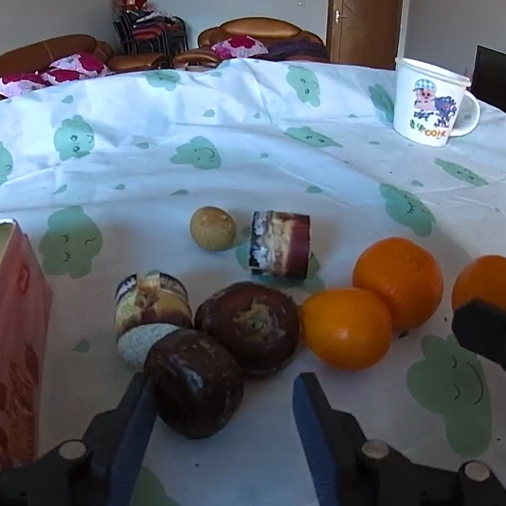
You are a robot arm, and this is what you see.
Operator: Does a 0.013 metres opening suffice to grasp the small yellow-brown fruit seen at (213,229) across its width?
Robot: Nope
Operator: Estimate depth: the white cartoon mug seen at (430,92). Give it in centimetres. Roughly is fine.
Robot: Depth: 31 centimetres.
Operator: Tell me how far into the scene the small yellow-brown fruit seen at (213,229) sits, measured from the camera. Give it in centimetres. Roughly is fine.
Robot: It's roughly 19 centimetres from the lens.
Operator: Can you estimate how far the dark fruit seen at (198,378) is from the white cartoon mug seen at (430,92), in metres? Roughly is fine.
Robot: Looks like 0.40 metres.
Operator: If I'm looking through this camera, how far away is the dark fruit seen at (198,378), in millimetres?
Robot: The camera is 112 millimetres from the dark fruit seen at (198,378).
